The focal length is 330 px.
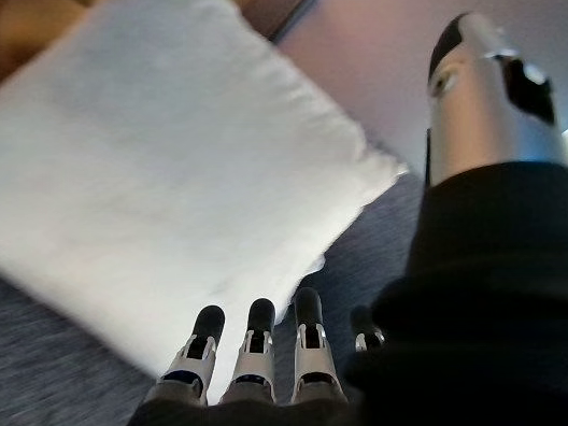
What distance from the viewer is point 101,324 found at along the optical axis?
0.32 meters

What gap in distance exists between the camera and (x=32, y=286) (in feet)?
1.00

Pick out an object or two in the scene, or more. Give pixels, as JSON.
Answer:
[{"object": "cushion", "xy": [157, 181]}]

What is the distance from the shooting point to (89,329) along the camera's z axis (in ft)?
1.06

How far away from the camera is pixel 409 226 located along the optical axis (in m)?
0.63

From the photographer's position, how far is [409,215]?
2.084 ft

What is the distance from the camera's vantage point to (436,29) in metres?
0.79

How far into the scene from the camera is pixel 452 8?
0.77 metres
